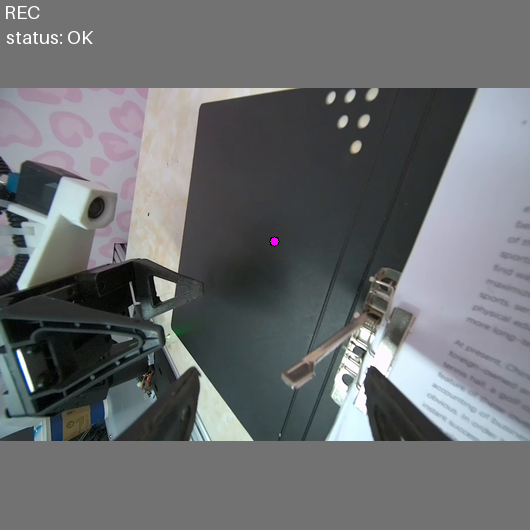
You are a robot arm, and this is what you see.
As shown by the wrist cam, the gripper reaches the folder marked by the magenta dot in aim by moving up.
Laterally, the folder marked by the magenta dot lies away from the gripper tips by 3 millimeters to the left.
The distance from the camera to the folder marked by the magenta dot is 178 millimeters.
